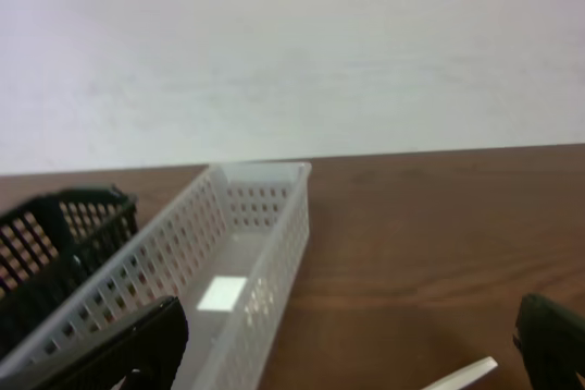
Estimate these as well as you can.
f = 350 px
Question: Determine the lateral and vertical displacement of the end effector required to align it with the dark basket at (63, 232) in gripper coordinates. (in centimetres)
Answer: 31.1 centimetres left, 12.6 centimetres down

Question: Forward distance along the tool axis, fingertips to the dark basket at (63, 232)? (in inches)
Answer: about 10.1 inches

